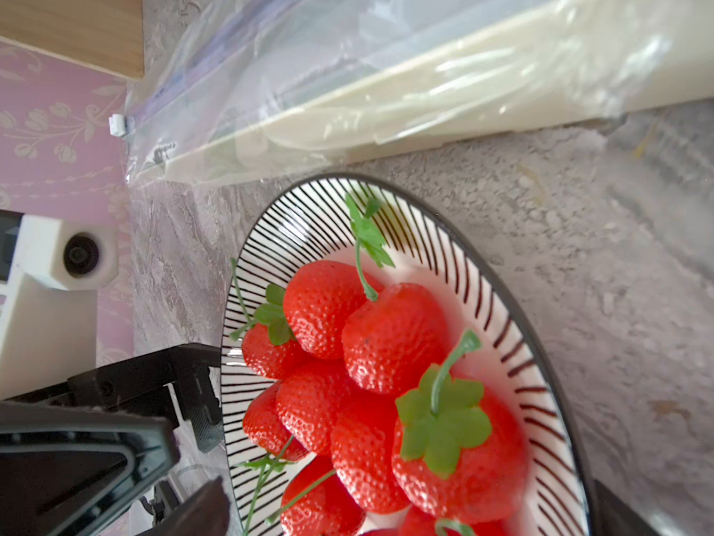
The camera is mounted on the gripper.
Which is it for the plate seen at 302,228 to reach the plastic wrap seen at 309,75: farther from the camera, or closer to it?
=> closer
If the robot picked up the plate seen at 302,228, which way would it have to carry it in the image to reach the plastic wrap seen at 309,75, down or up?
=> up
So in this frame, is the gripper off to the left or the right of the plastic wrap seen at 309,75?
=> right
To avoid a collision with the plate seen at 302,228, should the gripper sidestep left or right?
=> right
